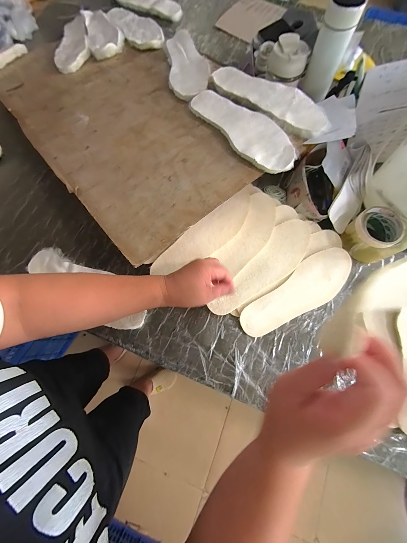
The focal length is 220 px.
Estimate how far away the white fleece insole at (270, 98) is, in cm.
45.6
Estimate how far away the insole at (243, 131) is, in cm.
43.7
